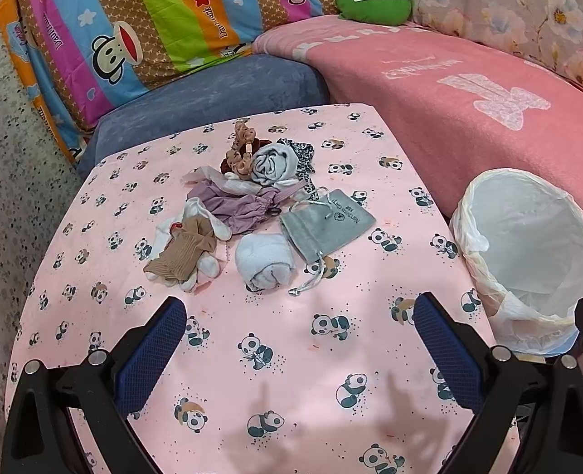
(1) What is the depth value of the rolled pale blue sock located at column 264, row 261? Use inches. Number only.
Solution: 10.1
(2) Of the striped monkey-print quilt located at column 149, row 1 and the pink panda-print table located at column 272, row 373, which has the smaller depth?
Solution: pink panda-print table
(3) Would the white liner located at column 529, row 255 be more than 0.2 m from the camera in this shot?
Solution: yes
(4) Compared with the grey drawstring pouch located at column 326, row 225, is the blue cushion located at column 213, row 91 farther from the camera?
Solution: yes
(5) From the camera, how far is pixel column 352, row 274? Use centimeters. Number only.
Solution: 27.6
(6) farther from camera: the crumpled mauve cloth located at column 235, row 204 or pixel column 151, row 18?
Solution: pixel column 151, row 18
